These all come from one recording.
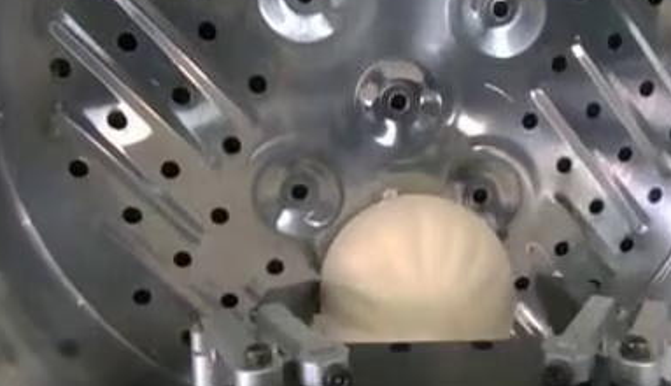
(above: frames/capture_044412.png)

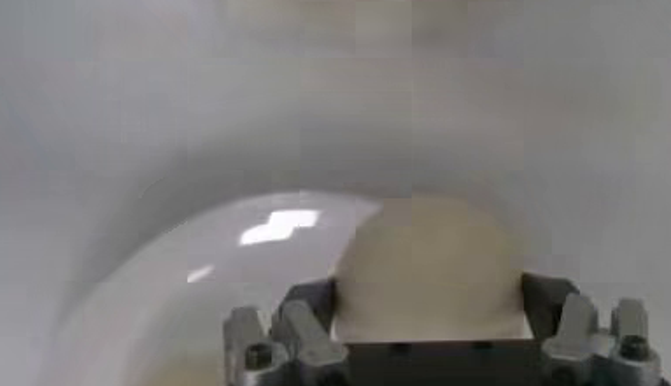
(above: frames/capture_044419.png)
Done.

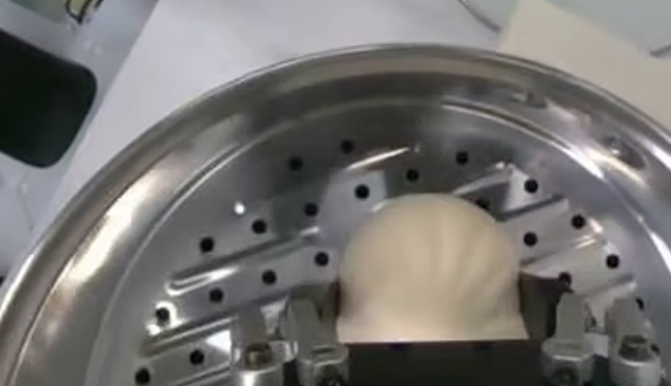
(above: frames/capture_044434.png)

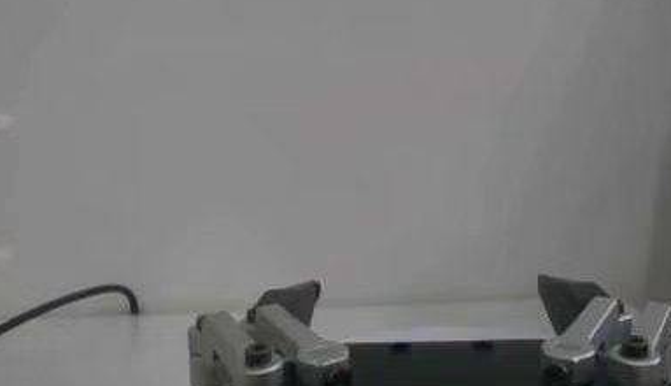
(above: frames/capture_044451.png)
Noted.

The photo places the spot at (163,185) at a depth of 59.2 centimeters.
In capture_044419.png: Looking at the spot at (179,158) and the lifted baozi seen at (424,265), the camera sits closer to the lifted baozi seen at (424,265).
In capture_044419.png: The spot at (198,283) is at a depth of 36.1 centimeters.
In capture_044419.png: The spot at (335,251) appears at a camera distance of 36.0 centimeters.
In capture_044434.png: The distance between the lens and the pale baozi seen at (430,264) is 23.0 centimeters.
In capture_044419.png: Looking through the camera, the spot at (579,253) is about 36.6 centimeters away.
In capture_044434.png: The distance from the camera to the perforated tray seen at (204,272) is 26.8 centimeters.
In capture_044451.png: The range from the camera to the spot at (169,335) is 54.2 centimeters.
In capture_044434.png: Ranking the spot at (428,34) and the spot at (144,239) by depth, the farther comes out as the spot at (428,34).
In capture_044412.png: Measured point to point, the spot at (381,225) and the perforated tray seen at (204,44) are 9.6 centimeters apart.
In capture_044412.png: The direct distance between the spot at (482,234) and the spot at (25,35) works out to 17.7 centimeters.
